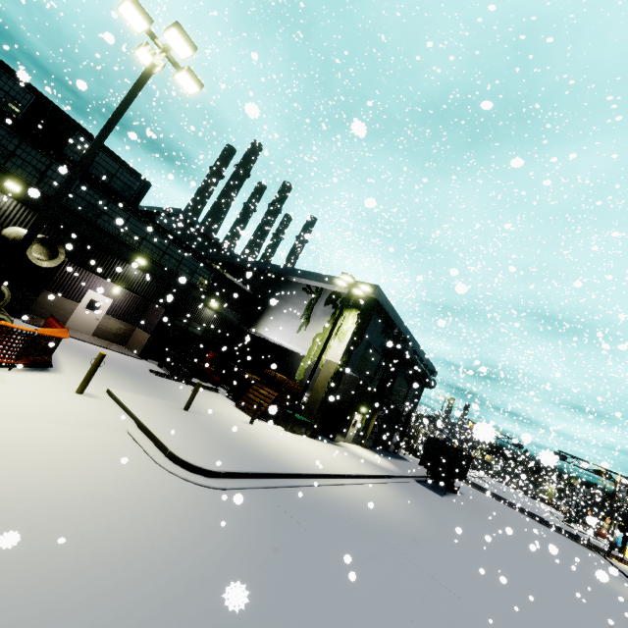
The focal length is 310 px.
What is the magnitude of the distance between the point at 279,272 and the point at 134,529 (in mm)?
21847

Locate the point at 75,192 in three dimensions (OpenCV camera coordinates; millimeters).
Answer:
(-11919, -6045, 15664)

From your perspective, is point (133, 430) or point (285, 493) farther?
point (285, 493)

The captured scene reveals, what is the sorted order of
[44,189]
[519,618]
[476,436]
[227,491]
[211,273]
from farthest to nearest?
[211,273], [44,189], [519,618], [227,491], [476,436]

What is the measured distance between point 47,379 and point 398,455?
112 ft

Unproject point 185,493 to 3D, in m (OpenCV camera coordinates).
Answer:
(-2.84, 3.98, 6.97)

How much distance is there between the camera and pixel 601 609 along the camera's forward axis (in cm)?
1353

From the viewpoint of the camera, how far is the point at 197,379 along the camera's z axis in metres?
22.5

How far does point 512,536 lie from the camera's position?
2083 cm

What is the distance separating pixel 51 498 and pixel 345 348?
664 inches

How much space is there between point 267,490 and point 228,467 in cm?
149

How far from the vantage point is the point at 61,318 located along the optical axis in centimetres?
1797

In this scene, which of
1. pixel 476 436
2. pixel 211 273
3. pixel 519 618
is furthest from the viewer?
pixel 211 273

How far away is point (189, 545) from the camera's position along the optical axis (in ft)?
17.6

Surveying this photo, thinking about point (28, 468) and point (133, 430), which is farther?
point (133, 430)

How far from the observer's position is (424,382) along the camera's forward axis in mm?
34156

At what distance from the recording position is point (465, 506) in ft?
77.7

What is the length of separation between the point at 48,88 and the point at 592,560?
1869 inches

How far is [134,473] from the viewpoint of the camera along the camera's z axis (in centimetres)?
678

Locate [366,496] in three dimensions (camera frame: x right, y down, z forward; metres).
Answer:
(2.29, 7.94, 13.70)

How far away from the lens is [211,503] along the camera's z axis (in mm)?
7031

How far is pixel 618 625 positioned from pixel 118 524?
62.8 ft

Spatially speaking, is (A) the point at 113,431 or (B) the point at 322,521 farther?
(B) the point at 322,521
